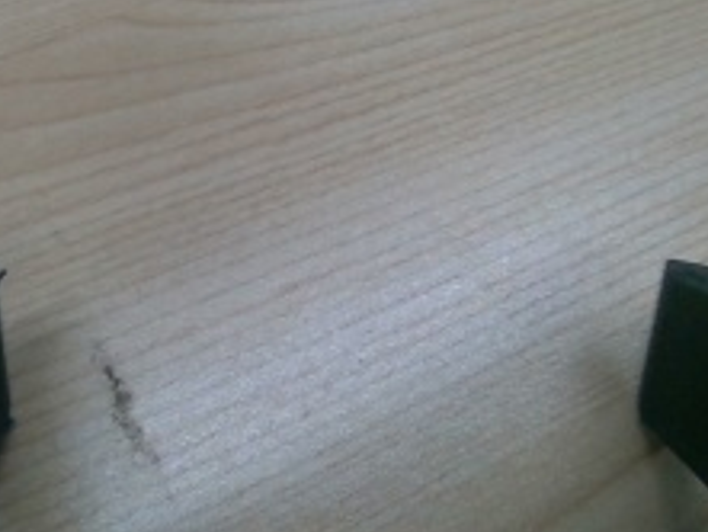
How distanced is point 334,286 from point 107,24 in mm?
64

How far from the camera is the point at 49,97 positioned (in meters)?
0.113

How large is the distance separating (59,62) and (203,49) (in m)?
0.026

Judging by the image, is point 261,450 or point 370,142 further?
point 370,142

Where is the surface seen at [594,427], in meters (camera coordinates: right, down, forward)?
(0.033, 0.022, 0.103)

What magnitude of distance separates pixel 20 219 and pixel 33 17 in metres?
0.041

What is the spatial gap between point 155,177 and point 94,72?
25 millimetres

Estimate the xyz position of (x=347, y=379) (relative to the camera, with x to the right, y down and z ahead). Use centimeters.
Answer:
(-0.1, 1.6, 10.1)

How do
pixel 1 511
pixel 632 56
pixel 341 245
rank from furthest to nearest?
pixel 632 56
pixel 341 245
pixel 1 511

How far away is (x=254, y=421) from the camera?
0.318ft

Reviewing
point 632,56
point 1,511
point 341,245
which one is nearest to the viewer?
point 1,511

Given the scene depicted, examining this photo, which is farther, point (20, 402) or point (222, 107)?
point (222, 107)

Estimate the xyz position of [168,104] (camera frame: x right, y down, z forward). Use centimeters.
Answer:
(-3.2, -2.8, 11.5)

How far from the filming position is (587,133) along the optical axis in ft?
0.404

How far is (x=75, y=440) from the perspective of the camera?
9.2 cm

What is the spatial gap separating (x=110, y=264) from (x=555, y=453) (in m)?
0.070

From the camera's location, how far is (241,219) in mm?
109

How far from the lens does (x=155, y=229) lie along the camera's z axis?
10.6 centimetres

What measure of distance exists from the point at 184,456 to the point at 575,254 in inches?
2.62

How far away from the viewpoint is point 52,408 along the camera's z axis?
9.4 cm

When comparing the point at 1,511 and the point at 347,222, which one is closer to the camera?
the point at 1,511

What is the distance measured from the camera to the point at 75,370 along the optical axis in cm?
9.6

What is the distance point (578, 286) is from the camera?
4.39 inches
